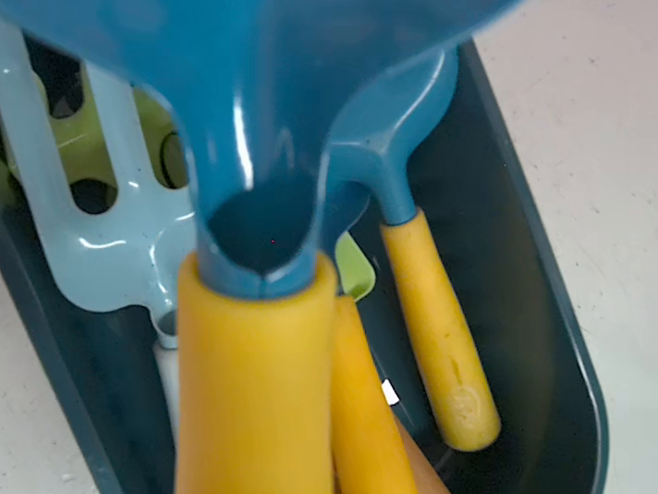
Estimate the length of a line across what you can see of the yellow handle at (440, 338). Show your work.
True span ≈ 9.6 cm
Edge pixels: (402, 224), (477, 449)
Apparent span = √((477 − 402)² + (449 − 224)²) = 237 px
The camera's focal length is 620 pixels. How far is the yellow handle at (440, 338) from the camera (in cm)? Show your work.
Distance from the camera = focal length × true span ÷ apparent span = 620 × 9.6 ÷ 237 = 25.1 cm
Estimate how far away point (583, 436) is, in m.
0.228
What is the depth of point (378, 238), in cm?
25.9
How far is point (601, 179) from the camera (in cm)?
30.5
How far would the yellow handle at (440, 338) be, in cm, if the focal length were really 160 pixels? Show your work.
Distance from the camera = focal length × true span ÷ apparent span = 160 × 9.6 ÷ 237 = 6.5 cm
